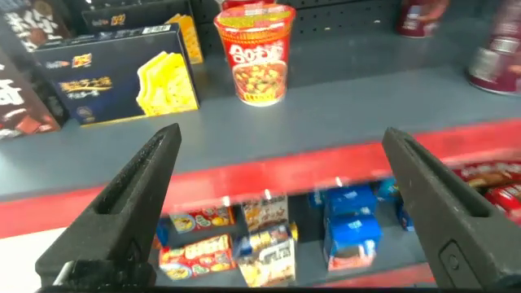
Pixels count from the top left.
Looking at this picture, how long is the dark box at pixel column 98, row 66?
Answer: approx. 15.9 centimeters
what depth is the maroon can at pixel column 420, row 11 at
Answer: approx. 43.8 centimeters
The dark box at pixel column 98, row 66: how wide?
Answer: approx. 10.3 centimeters
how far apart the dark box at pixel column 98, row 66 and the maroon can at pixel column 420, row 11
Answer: approx. 48.9 centimeters
